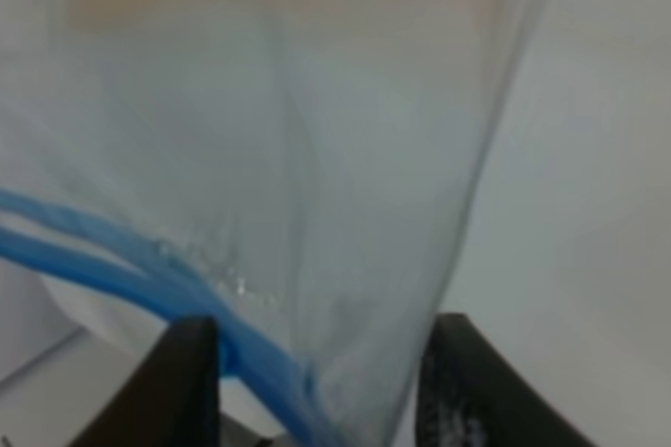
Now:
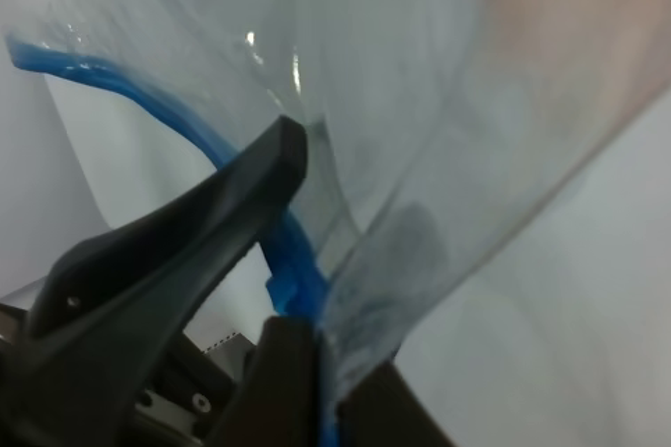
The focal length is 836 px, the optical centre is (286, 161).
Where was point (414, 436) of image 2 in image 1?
on the gripper
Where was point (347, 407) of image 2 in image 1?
on the gripper
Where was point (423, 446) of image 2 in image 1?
on the gripper
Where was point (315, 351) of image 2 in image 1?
on the gripper
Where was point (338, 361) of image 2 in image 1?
on the gripper
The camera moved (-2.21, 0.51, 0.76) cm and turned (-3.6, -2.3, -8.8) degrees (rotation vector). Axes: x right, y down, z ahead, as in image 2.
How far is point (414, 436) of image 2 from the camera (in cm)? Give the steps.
In image 1: it moves with the camera, so can't triangulate
Depth by eye: about 8.5 cm
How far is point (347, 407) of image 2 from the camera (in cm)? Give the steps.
In image 1: it moves with the camera, so can't triangulate
Depth by eye: about 9.1 cm
